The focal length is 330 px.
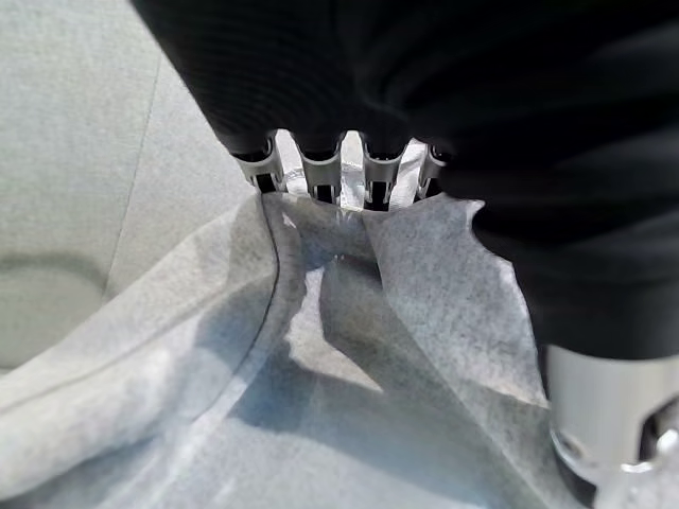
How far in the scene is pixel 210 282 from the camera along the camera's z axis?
0.403 feet

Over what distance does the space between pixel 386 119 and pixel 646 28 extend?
0.162 ft

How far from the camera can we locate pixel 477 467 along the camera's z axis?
0.113m

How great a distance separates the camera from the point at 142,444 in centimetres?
11.1

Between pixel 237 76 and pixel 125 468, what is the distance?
0.122 metres

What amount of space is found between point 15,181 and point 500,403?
0.289 metres

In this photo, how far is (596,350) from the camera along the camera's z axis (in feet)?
0.206

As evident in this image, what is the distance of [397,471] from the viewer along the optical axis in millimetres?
114

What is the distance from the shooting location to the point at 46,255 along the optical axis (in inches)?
9.04

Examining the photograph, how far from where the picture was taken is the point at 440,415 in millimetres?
122

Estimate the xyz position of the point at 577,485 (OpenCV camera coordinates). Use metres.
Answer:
(0.060, 0.055, 0.086)

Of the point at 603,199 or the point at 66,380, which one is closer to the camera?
the point at 603,199

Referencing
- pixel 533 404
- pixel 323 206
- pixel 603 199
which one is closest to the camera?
pixel 603 199

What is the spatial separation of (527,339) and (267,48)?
10.8cm

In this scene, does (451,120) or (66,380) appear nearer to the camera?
(451,120)

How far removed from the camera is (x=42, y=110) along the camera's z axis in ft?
0.633

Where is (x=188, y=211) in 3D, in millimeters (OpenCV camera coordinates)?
(-120, -47, 252)

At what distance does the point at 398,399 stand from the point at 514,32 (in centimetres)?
11.6

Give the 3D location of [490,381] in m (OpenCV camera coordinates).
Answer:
(0.048, 0.036, 0.112)

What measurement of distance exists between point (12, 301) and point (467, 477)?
30.9 centimetres

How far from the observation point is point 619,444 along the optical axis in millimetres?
73

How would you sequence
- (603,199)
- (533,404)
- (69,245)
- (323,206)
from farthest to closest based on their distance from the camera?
1. (69,245)
2. (323,206)
3. (533,404)
4. (603,199)

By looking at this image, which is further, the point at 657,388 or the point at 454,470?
the point at 454,470
